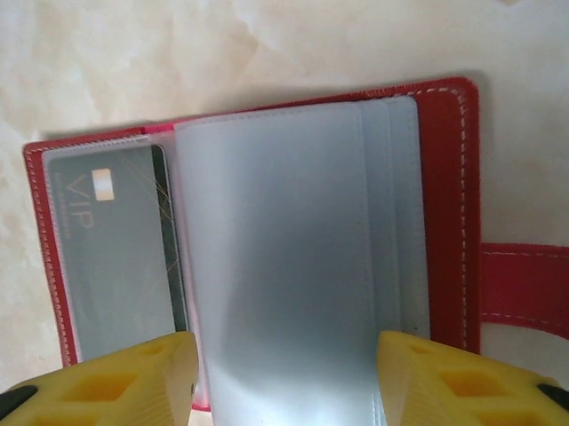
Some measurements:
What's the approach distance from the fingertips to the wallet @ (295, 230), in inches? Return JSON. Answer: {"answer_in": 0.5}
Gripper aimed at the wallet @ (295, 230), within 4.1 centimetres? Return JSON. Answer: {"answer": true}
